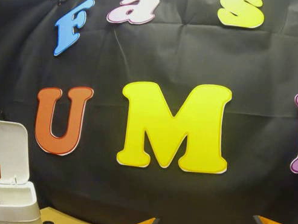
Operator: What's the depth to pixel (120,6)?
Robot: 0.783 m
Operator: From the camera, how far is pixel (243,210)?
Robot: 0.489 m
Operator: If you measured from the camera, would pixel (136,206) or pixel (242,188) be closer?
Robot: pixel (242,188)
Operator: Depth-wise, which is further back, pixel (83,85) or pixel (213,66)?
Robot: pixel (83,85)
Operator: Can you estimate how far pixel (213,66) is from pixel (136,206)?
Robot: 0.599 m
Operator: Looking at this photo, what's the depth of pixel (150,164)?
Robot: 0.581 m
